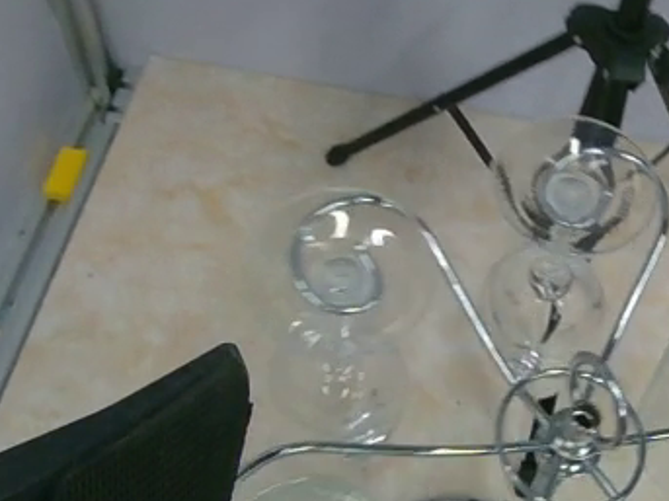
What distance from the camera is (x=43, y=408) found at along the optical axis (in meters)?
0.65

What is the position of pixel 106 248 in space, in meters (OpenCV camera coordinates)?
(-0.176, -0.002, 0.721)

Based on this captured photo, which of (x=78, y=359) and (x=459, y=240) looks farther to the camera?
(x=459, y=240)

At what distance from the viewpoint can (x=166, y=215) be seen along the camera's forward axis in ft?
2.43

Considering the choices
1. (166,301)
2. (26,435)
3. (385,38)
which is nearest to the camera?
(26,435)

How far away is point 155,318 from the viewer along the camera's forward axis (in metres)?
0.69

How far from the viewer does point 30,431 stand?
2.092ft

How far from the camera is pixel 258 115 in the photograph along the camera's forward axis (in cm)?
80.2

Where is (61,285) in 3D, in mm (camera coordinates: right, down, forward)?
(-204, 27, 702)

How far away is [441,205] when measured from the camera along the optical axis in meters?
0.75

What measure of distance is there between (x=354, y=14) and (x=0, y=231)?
34.1cm

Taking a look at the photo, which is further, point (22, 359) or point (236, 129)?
point (236, 129)

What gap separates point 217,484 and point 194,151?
663 millimetres

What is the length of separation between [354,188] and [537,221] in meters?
0.43

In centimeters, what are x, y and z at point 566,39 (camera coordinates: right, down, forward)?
(14.7, -13.4, 51.7)

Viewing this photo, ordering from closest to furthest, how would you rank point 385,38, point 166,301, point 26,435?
point 26,435, point 166,301, point 385,38

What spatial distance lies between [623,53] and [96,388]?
439 mm

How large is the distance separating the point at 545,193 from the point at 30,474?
0.903 ft

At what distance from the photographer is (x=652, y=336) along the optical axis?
678 millimetres

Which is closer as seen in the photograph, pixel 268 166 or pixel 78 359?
pixel 78 359

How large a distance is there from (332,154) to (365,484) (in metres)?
0.30

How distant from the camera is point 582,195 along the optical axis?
33.5 cm

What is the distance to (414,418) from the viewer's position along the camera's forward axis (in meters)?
0.64
